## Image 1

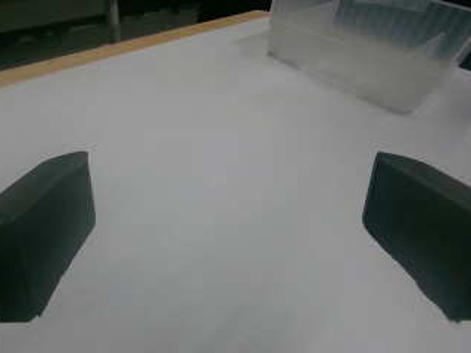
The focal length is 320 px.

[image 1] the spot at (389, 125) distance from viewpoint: 36.8 cm
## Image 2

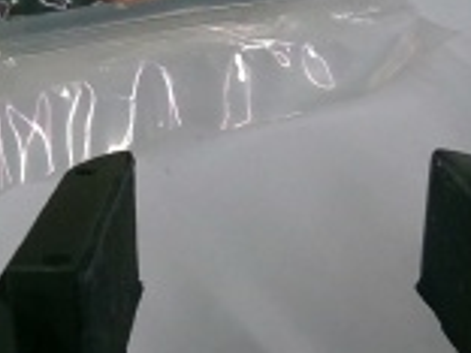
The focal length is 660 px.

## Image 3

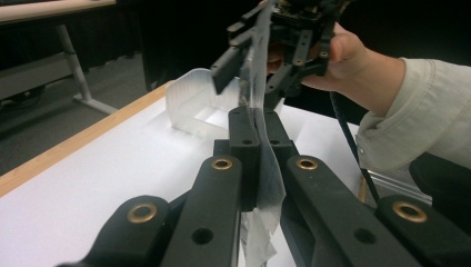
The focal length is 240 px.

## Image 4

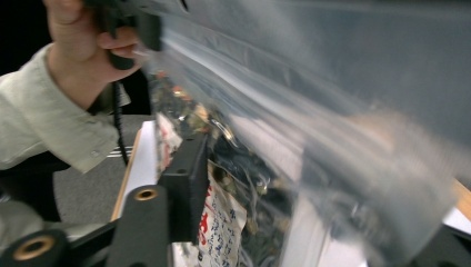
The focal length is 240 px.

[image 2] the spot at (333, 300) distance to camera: 14.9 cm
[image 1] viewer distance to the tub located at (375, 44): 47.9 cm
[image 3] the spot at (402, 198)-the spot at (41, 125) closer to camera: the spot at (402, 198)
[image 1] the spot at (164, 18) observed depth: 236.4 cm
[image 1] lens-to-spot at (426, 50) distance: 39.9 cm
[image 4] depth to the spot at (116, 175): 125.0 cm
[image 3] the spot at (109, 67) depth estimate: 237.4 cm
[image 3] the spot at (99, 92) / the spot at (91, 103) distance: 19.8 cm
